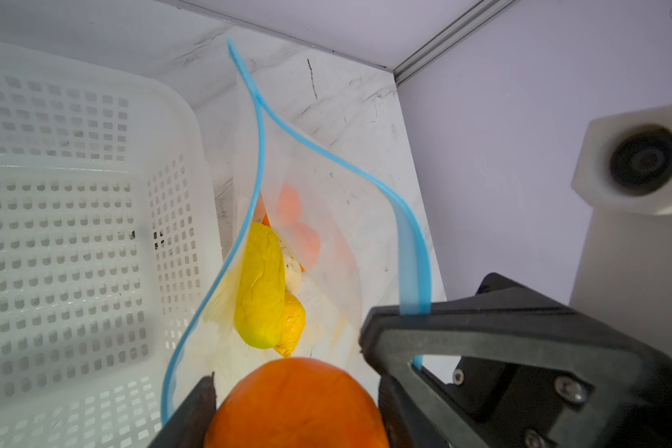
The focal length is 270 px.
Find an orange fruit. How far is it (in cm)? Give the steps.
Pixel: (296, 428)
Endpoints: (212, 420), (381, 420)
Span in pixels = 381 − 212 = 169 px
Actual span ≈ 4.8 cm
Distance = focal length × actual span ÷ span in pixels = 270 × 4.8 ÷ 169 = 7.7 cm
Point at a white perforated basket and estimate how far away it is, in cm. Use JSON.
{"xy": [70, 259], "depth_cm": 25.1}
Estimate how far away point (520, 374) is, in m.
0.103
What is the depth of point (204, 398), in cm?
8.4
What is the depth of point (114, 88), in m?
0.209
